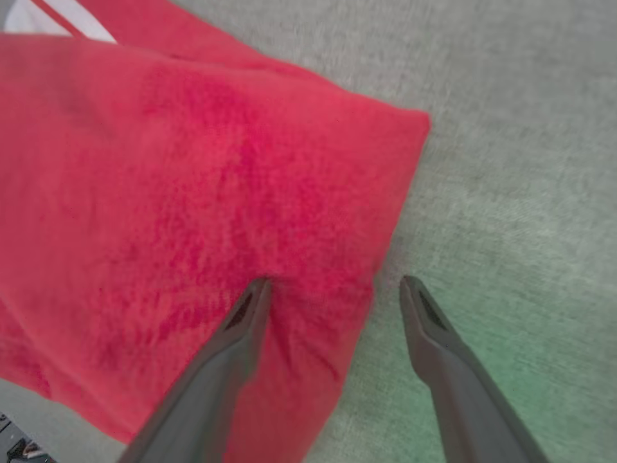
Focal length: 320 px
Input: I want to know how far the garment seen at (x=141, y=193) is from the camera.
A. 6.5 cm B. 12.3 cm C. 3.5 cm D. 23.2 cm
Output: B
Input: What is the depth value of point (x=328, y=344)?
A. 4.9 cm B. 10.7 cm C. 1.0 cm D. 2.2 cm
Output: B
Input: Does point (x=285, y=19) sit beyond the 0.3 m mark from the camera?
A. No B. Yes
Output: A
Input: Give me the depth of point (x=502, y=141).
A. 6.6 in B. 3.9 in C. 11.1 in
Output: B
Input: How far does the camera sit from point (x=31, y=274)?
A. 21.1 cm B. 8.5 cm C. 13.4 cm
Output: C
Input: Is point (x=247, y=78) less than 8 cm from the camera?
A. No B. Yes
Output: A
